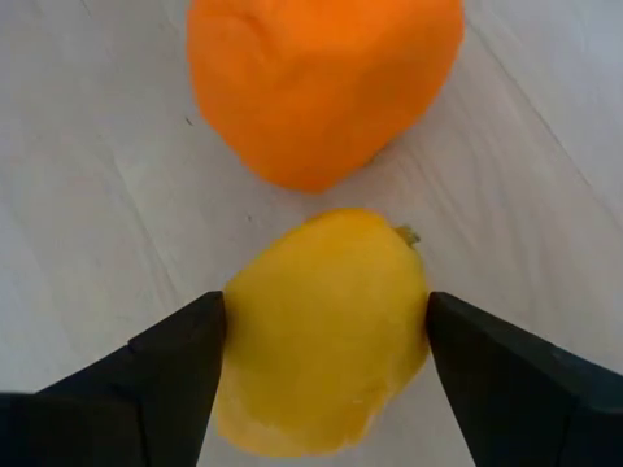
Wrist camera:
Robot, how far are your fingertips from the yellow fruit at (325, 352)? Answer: 0.013 m.
